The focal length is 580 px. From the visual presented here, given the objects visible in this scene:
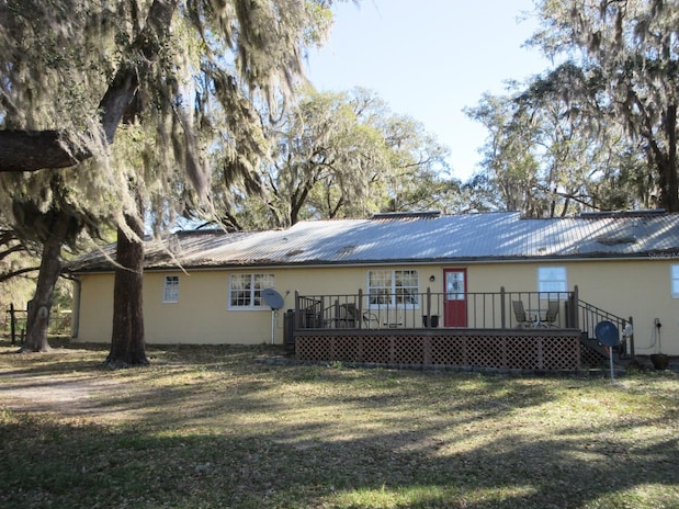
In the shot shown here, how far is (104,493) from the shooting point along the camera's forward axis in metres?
4.80

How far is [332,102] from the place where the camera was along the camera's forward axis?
85.0 feet

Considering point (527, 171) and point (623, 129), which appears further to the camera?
point (527, 171)

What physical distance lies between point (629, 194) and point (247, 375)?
20.6 m

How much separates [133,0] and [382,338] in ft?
27.6

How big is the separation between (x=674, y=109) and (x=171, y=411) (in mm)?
20440

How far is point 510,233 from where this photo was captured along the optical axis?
55.9ft

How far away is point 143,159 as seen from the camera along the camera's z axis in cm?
1051

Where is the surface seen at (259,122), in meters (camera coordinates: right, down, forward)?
(-1.73, -2.86, 12.57)

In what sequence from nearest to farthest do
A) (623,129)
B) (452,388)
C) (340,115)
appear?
(452,388) < (623,129) < (340,115)

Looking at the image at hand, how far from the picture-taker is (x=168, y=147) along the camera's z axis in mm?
9563

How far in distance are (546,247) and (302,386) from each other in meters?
8.42

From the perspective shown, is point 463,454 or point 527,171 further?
point 527,171

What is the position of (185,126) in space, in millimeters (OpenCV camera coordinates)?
(-2413, -2008, 9134)

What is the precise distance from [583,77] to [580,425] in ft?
58.9

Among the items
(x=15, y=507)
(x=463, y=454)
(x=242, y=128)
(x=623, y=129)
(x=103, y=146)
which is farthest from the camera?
(x=623, y=129)

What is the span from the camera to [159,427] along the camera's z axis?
6.99 meters

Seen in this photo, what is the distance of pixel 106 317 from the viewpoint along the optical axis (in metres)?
19.3

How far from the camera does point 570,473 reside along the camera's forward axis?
5.33 meters

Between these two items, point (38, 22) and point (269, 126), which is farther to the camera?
point (269, 126)

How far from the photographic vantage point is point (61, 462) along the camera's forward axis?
5517mm

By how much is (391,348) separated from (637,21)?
11404mm

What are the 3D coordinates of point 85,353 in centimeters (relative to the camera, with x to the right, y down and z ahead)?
(-683, 267, 1560)
